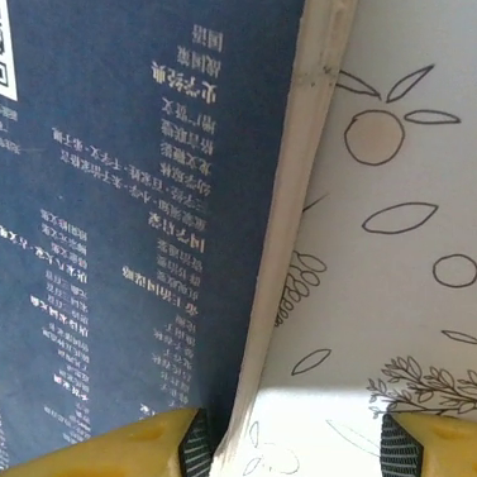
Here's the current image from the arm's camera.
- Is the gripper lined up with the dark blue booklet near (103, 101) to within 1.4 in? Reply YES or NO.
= NO
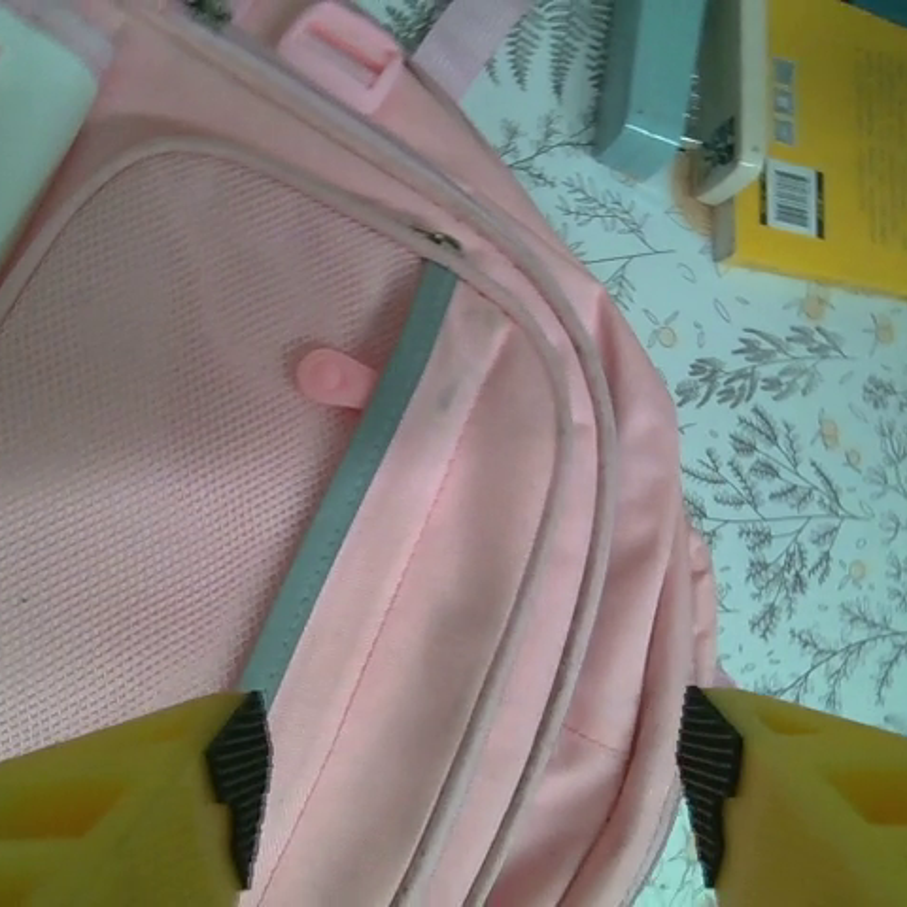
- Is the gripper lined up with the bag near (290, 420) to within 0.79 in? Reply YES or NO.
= NO
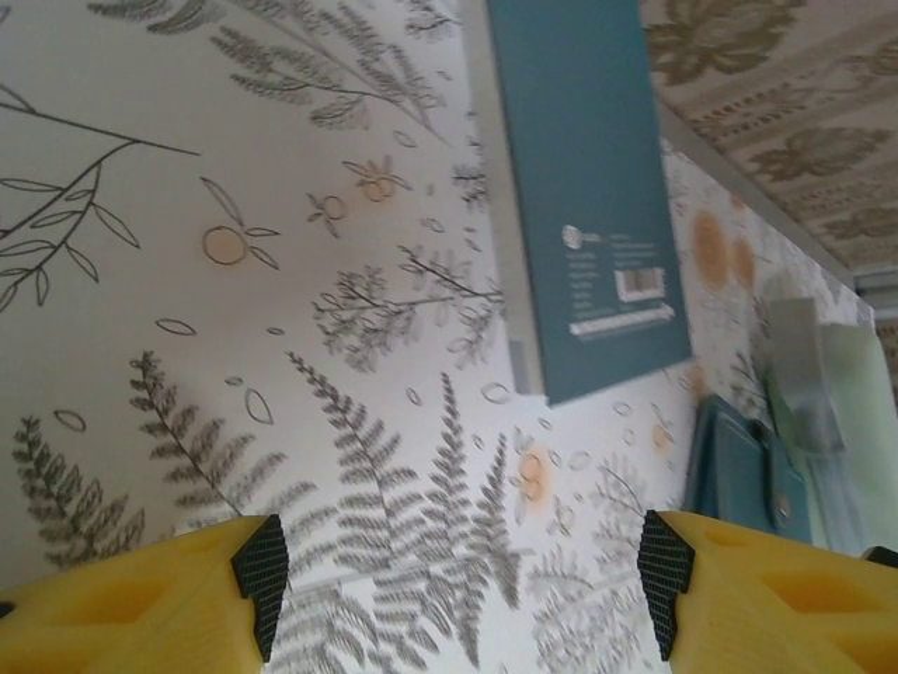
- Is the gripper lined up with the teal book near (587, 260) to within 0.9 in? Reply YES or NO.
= NO
